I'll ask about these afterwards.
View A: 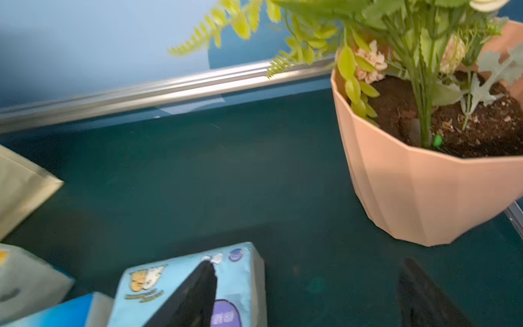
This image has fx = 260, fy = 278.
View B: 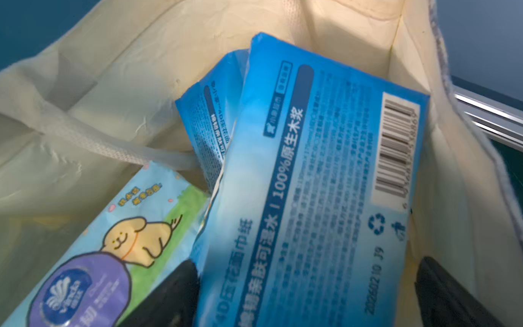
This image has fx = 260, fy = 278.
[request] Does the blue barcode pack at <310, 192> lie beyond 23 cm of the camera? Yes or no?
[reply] no
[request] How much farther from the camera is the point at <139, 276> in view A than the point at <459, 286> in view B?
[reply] 22 cm
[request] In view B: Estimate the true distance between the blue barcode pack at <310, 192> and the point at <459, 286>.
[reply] 5 cm
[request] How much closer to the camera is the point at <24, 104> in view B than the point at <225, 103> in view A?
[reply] 41 cm
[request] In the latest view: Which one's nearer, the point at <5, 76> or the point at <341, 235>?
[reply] the point at <341, 235>
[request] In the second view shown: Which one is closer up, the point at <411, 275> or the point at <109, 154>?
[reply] the point at <411, 275>
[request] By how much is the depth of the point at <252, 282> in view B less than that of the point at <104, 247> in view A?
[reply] 31 cm
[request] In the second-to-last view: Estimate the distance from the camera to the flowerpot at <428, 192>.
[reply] 19 cm
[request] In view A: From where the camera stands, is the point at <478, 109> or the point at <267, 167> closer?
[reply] the point at <478, 109>
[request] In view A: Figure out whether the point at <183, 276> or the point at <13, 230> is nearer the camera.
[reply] the point at <183, 276>
